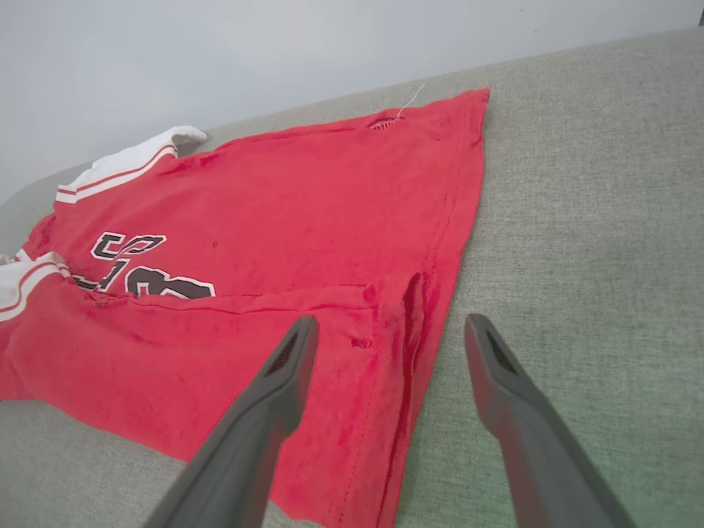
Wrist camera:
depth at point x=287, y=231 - 230 millimeters
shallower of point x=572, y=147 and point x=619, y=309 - Point x=619, y=309
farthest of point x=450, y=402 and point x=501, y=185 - Point x=501, y=185
